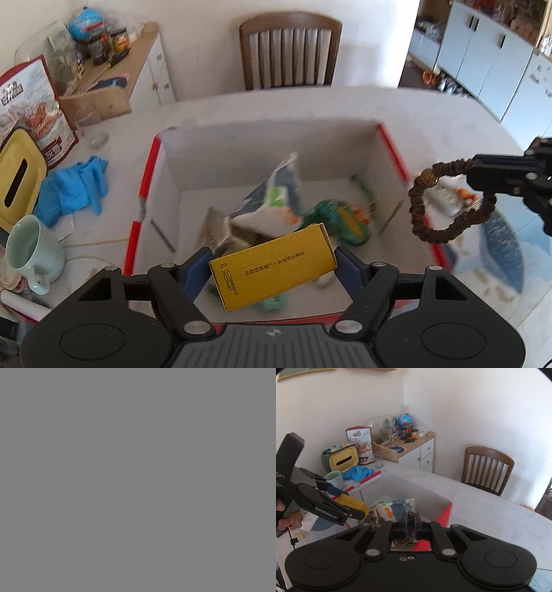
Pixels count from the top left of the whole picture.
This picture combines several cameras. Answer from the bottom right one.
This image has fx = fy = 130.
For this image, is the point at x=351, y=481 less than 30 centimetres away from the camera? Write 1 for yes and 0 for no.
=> 0
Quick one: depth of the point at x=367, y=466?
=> 71.3 centimetres.
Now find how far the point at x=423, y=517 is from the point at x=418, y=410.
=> 108.9 centimetres.
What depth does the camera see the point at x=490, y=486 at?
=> 102.9 centimetres.
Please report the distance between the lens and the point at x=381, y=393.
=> 84.3 centimetres.
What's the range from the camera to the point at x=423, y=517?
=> 40.3 centimetres.
